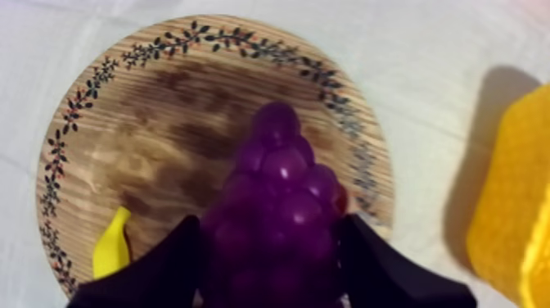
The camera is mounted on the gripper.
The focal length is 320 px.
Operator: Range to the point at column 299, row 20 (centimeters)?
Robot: 25.3
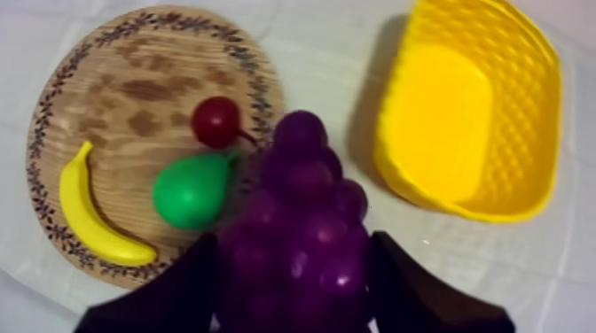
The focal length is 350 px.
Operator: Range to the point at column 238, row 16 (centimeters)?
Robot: 35.9
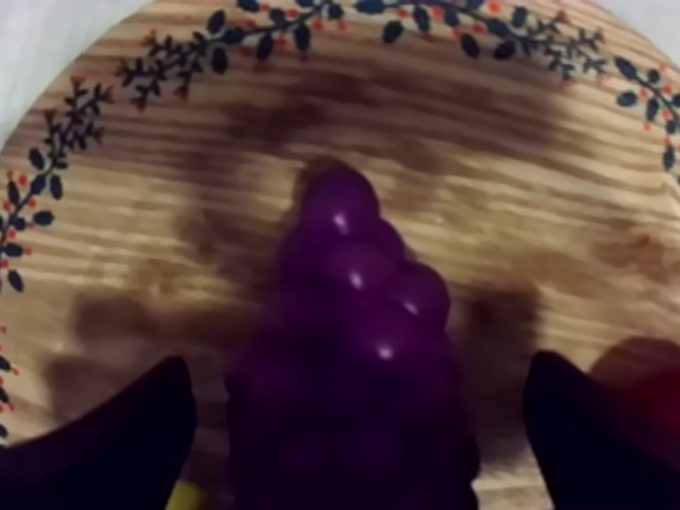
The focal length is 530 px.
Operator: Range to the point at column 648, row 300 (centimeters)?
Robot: 14.4
